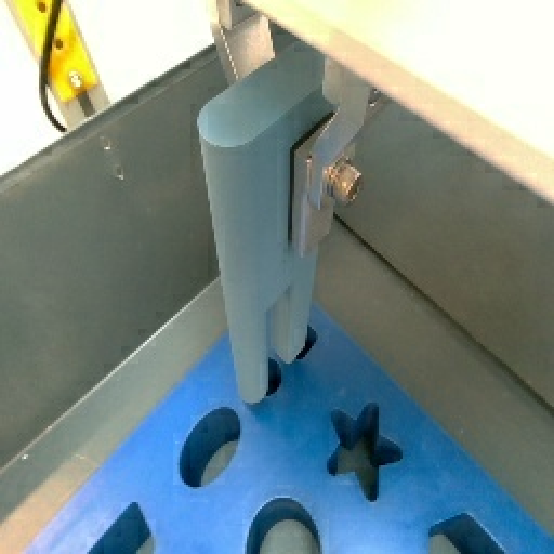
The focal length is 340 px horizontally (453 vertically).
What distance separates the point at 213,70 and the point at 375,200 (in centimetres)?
18.1

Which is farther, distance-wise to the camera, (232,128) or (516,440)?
(516,440)

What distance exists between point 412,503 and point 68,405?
0.937 ft

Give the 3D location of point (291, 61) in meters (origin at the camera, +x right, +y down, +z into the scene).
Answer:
(0.008, -0.062, 0.130)

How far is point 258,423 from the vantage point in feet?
0.74

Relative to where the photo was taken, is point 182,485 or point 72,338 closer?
point 182,485

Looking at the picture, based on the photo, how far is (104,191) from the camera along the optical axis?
0.27m

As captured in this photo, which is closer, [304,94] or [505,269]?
[304,94]

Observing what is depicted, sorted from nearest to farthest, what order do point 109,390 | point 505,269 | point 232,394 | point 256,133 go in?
point 256,133 < point 232,394 < point 505,269 < point 109,390

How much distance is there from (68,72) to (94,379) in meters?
0.20

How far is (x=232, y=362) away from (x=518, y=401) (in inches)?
8.81

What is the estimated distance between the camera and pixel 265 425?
0.23 metres

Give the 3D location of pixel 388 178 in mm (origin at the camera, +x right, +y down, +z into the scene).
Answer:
(116, -73, 332)

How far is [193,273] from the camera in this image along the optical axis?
340 mm

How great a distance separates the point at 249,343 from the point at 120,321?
178 millimetres

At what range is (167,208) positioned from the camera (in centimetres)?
30.6

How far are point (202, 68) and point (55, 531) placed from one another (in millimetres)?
275

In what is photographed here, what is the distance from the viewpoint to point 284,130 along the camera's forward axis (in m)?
0.12

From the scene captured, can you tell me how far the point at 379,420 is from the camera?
21.9 centimetres

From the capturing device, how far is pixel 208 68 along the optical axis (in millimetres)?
290

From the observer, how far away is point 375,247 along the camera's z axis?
13.51 inches

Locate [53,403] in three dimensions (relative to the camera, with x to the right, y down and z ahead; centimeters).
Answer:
(-19.1, 8.3, 29.3)

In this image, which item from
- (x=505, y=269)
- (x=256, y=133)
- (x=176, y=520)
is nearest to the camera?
(x=256, y=133)
